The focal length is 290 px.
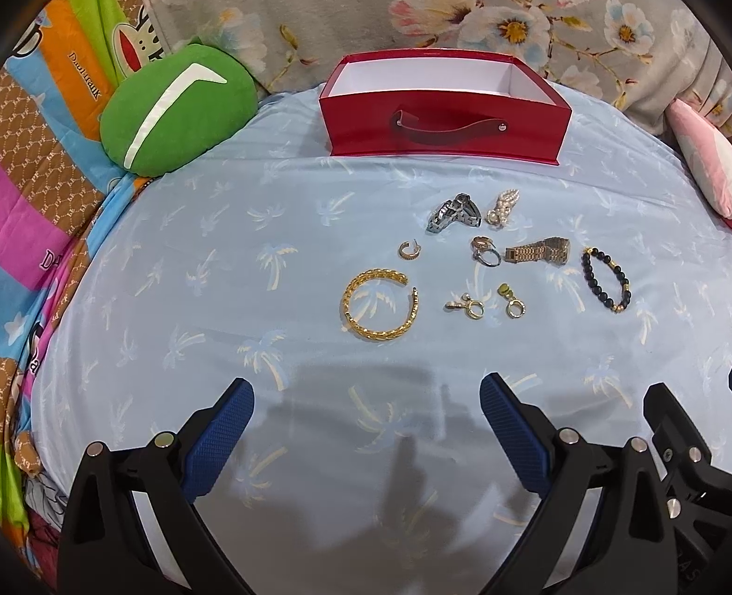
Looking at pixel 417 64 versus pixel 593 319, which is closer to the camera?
pixel 593 319

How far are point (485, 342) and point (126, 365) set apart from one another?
12.99 inches

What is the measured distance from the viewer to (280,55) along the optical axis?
1.450 ft

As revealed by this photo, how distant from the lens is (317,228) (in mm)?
276

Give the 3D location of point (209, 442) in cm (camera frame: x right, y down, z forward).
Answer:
(-4.9, 4.5, 7.2)

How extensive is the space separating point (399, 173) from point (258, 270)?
0.19 metres

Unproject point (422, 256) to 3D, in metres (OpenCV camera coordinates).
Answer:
(0.048, -0.034, 0.240)

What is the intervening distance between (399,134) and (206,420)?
0.36 metres

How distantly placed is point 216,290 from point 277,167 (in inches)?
7.86

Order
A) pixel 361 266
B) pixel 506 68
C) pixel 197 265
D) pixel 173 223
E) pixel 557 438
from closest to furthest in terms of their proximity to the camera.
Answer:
pixel 557 438
pixel 361 266
pixel 197 265
pixel 173 223
pixel 506 68

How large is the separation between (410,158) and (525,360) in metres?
0.28

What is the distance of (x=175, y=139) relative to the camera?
0.40 m

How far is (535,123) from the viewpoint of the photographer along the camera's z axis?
0.870 feet

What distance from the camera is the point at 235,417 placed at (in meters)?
0.09

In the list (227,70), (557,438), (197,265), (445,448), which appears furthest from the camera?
(227,70)

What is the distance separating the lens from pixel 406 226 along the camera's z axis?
263 millimetres

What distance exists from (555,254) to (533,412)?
0.626 feet

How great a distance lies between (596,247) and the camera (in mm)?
216

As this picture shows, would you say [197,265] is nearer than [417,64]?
Yes

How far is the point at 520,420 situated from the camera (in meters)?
0.08

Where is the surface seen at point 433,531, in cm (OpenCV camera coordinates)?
(4.0, 13.9, 12.6)

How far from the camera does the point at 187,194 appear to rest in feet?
1.21

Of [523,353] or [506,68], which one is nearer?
[523,353]
